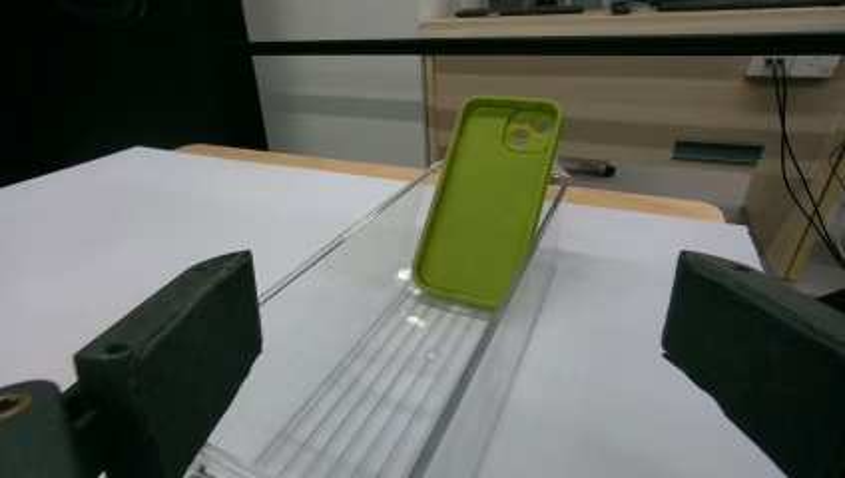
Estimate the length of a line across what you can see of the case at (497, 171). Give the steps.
True size ≈ 15.3 cm
Endpoints: (457, 302), (520, 98)
Apparent size = sqrt((520 - 457)^2 + (302 - 98)^2) = 214 px
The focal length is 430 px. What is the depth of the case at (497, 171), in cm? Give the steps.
Depth = focal length * true size / apparent size = 430 * 15.3 / 214 = 30.7 cm
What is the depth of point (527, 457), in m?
0.190
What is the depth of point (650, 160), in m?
1.332
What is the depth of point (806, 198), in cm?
119.9
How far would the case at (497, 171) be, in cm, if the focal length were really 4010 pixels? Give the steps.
Depth = focal length * true size / apparent size = 4010 * 15.3 / 214 = 286.7 cm
